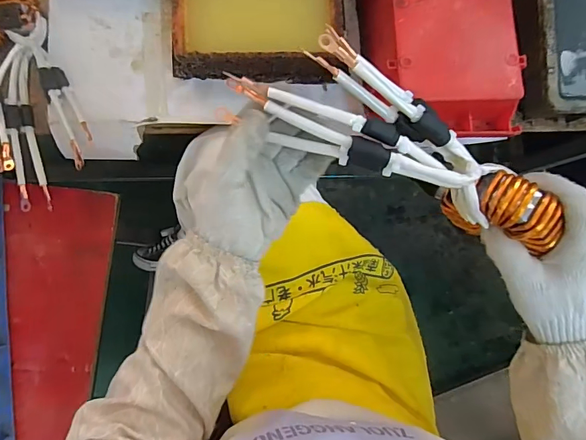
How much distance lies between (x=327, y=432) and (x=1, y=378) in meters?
0.50

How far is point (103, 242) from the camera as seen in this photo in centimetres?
59.7

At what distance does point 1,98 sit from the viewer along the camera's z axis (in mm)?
493

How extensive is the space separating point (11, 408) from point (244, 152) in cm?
52.4

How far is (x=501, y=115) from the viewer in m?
0.48

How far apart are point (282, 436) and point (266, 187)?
188 mm

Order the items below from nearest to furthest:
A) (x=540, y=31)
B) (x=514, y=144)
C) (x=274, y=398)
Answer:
(x=274, y=398) < (x=540, y=31) < (x=514, y=144)

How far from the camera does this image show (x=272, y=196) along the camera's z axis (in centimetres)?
36.2

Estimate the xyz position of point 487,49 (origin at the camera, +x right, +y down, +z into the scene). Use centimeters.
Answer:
(20.5, -18.0, 44.5)

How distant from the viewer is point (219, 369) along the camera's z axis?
0.38 m

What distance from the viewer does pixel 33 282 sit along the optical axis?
0.58 meters

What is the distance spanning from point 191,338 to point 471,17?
0.43 m

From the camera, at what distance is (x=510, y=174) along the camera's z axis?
33.8 centimetres

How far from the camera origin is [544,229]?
32.9 centimetres

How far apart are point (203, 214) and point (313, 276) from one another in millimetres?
173

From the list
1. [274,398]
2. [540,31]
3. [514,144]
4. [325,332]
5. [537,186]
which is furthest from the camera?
[514,144]

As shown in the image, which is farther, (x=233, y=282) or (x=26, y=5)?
(x=26, y=5)

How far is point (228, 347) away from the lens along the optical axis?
36.0 cm

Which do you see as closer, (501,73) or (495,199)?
(495,199)

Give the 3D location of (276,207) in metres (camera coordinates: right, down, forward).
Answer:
(-0.015, -0.011, 0.360)

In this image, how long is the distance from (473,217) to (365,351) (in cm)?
19.7

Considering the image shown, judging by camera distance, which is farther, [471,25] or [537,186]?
[471,25]

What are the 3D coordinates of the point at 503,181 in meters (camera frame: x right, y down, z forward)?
(0.166, -0.030, 0.336)
